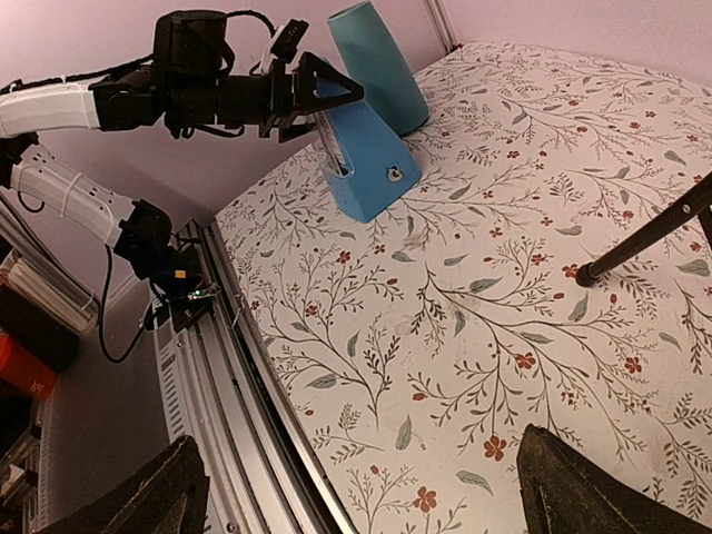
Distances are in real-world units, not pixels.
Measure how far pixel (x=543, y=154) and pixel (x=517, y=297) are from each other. About 21.1 centimeters
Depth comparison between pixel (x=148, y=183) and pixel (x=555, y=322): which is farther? Pixel (x=148, y=183)
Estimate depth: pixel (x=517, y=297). About 31.5 centimeters
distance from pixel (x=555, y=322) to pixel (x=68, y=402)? About 77.7 centimeters
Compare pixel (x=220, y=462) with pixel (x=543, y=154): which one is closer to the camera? Pixel (x=220, y=462)
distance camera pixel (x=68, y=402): About 53.3 centimeters
